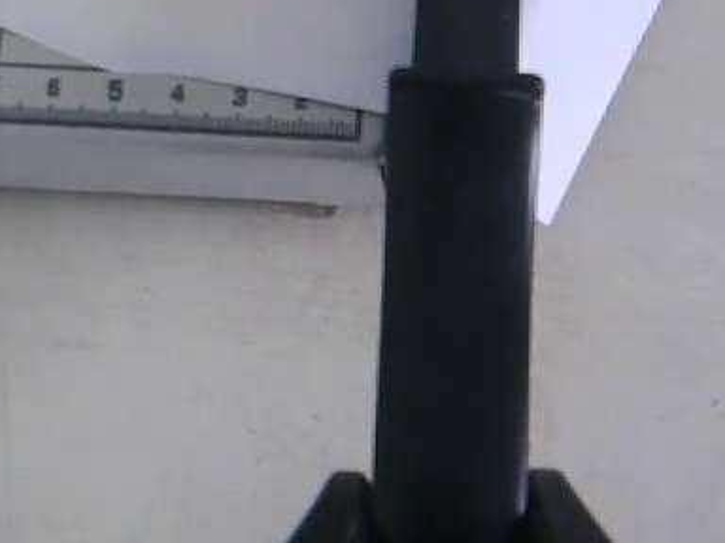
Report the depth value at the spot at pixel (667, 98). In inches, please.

That's 7.4 in.

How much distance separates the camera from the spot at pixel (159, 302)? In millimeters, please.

Looks like 190 mm.

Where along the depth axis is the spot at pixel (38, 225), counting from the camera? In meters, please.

I'd estimate 0.196 m.

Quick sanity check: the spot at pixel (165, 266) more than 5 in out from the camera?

Yes.

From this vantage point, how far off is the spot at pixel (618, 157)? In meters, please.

The depth is 0.188 m.

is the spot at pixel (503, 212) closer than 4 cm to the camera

No.

